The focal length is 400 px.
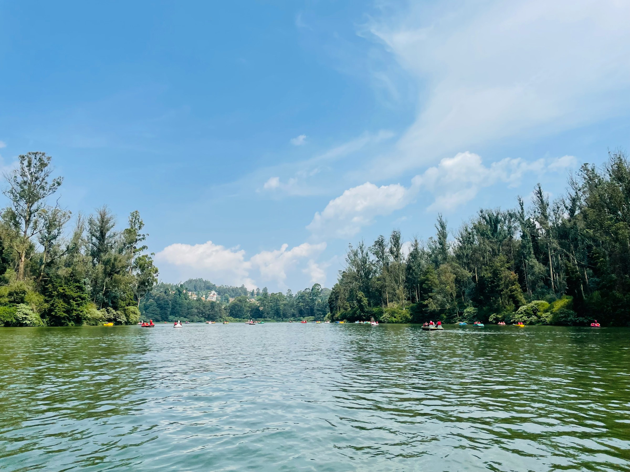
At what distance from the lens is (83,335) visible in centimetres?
5050

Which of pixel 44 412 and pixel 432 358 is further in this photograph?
pixel 432 358

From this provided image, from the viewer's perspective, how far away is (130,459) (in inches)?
366

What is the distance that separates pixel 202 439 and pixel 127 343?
3527 cm

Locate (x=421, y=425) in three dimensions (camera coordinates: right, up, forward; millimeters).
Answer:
(3222, -5742, 11961)

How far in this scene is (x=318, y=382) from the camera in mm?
19641

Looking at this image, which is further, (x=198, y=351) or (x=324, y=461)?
(x=198, y=351)

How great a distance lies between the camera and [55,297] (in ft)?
246

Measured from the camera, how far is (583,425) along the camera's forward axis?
38.4 feet

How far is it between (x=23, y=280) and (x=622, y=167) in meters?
105

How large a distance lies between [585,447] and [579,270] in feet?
254

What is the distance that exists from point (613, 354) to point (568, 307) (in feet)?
154

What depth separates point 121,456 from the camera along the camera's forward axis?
9523mm

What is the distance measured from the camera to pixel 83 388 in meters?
17.3

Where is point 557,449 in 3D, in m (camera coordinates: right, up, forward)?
(6.00, -5.29, 9.79)

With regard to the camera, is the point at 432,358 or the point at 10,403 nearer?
the point at 10,403

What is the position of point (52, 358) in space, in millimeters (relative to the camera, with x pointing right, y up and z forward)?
(-18026, -8414, 27219)

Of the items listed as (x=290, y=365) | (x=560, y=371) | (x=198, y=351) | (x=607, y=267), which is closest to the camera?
(x=560, y=371)

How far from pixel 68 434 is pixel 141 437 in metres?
2.11

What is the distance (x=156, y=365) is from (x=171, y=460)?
59.4 ft

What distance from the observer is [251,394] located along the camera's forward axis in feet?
54.9

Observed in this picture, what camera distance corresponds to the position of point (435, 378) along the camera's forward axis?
20266 millimetres

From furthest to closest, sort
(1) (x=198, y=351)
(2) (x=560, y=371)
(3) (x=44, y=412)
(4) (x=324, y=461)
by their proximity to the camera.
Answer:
(1) (x=198, y=351)
(2) (x=560, y=371)
(3) (x=44, y=412)
(4) (x=324, y=461)
